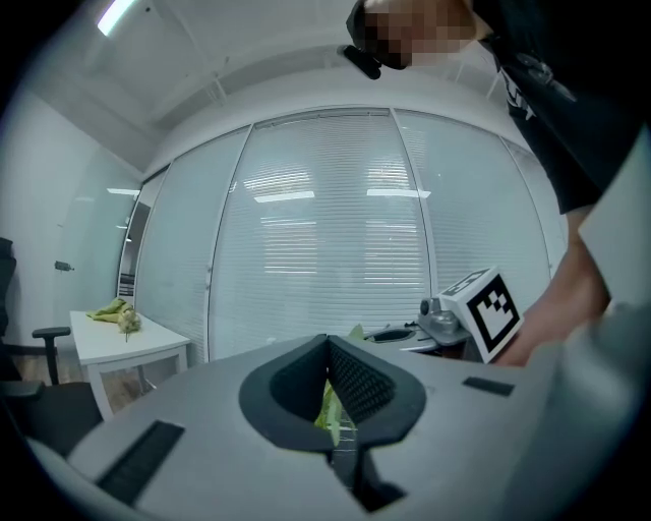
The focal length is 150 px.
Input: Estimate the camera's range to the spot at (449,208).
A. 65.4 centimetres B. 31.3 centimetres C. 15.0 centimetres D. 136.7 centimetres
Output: A
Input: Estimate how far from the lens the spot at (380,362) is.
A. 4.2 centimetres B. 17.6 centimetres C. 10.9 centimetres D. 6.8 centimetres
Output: D
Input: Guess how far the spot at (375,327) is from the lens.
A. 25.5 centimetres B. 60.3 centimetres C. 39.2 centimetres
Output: B
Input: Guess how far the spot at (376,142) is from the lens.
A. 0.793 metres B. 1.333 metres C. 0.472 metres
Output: A
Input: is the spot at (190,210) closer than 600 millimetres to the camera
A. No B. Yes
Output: A
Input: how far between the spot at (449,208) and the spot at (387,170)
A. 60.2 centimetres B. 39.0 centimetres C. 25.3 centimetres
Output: B
